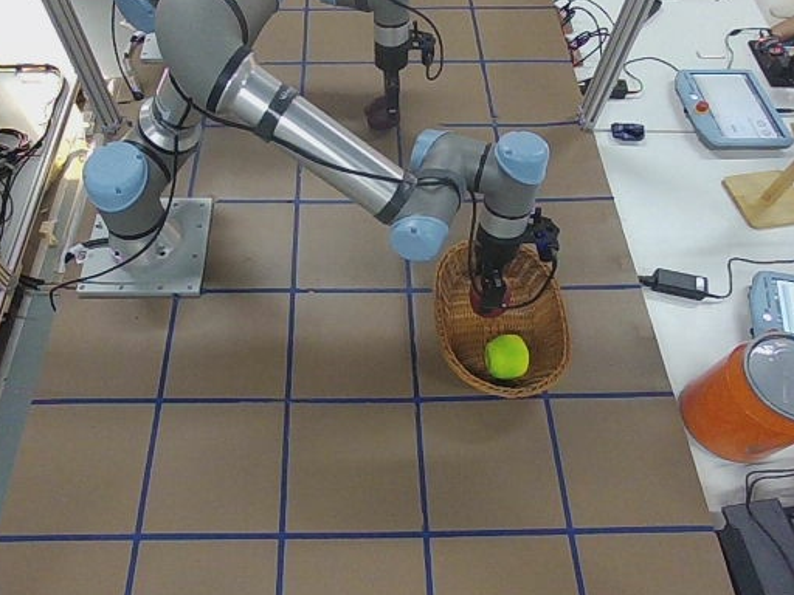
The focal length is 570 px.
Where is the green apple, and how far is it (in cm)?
(507, 355), 100.5 cm
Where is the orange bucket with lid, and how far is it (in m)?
(766, 394), 0.922 m
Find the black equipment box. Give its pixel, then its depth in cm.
(787, 566), 90.1 cm
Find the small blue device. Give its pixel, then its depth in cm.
(619, 130), 149.4 cm
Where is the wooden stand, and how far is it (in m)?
(766, 199), 1.369 m
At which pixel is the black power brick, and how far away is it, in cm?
(662, 279), 126.4 cm
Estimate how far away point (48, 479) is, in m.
1.00
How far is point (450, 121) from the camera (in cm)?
143.4
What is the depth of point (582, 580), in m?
0.91
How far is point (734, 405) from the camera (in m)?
0.96
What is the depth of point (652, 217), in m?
1.37
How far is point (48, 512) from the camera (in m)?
0.97
